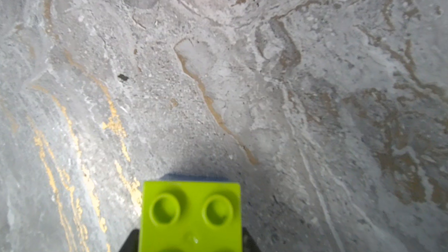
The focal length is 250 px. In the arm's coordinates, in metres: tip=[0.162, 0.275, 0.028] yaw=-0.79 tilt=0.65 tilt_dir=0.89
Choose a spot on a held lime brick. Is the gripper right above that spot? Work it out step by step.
Held lime brick: at (190, 241)
Spot straight below the gripper: (192, 244)
Gap right in the image: about 0.001 m
Gap up in the image: about 0.006 m
Image right, in the arm's axes = (cos(yaw), sin(yaw)) = (cos(-0.79), sin(-0.79)) = (0.704, -0.710)
Image up, in the arm's axes = (-sin(yaw), cos(yaw)) = (0.710, 0.704)
Move = gap right * image right + gap up * image up = 0.001 * (0.704, -0.710) + 0.006 * (0.710, 0.704) = (0.005, 0.004) m
Target = tip + move = (0.162, 0.275) + (0.005, 0.004) = (0.167, 0.279) m
Length of the move = sqrt(0.005^2 + 0.004^2) = 0.006 m
Lined up (within 0.02 m)? 0.006 < 0.02, so yes
